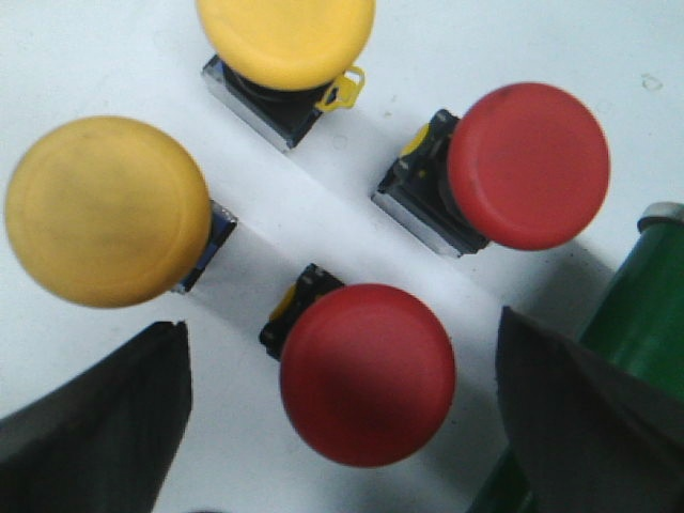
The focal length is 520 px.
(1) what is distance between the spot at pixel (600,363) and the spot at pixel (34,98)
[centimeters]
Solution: They're about 17.8 centimeters apart.
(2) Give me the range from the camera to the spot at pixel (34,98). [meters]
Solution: It's 0.171 meters away.
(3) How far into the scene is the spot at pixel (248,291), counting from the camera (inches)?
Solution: 7.1 inches or so.
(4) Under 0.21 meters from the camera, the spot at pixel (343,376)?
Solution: yes
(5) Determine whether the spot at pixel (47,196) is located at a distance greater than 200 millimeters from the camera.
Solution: no
